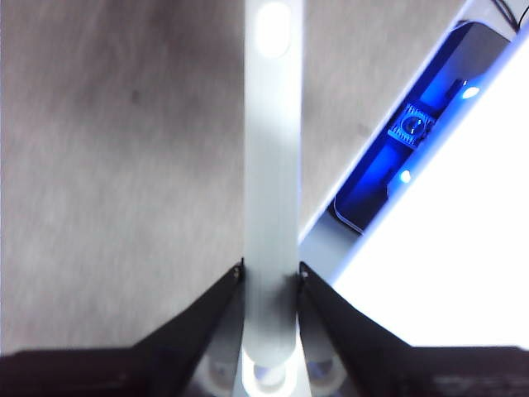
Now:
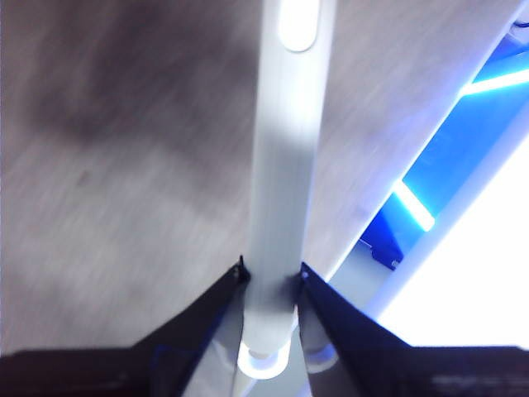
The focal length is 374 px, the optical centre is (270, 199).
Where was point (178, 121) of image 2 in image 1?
[214, 46]
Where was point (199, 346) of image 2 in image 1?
on the gripper
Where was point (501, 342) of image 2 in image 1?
[488, 256]
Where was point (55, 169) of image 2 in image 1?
[111, 86]
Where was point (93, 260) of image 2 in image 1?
[136, 166]
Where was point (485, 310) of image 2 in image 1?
[472, 222]
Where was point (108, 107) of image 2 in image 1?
[158, 33]
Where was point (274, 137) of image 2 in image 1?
moved
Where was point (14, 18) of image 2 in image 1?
out of view
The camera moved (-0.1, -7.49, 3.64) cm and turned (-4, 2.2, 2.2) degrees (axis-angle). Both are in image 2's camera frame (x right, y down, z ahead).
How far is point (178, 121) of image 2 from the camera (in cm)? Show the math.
In image 1: (214, 46)
Lens distortion: small
Without the rotation = (214, 46) rotated by (4, -2.2, -2.2) degrees = (191, 16)
Shift in y = 16 - 121 = -105 px
Pixels from centre = 16 - 199 = -183 px
Depth = (focal length × move down - pixels from centre × move ahead) / shift = (374 × (-7.49) - (-183) × 3.64) / (-105) = (-2801.26 - (-666.12)) / (-105) = -2135.14 / (-105) = 20.3 cm
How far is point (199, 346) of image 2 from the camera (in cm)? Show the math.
In image 1: it moves with the camera, so can't triangulate
Depth by eye ≈ 7.9 cm
